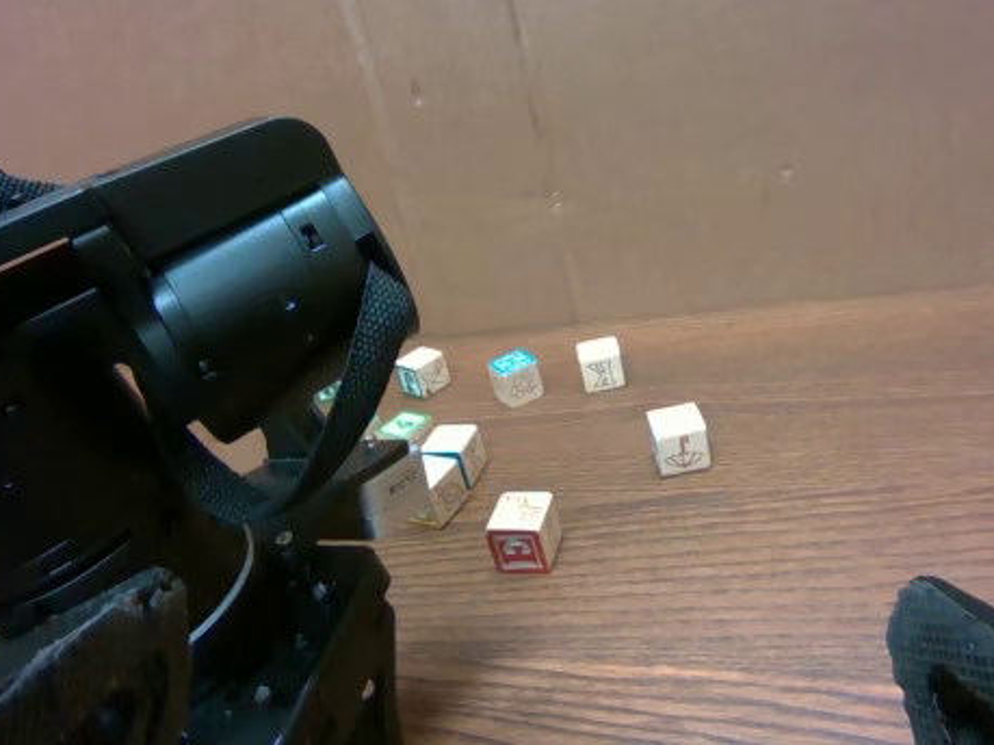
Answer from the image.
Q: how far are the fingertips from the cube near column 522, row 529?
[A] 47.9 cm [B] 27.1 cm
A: B
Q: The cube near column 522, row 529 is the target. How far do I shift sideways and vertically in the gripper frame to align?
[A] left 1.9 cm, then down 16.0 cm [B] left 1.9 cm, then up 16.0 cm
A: A
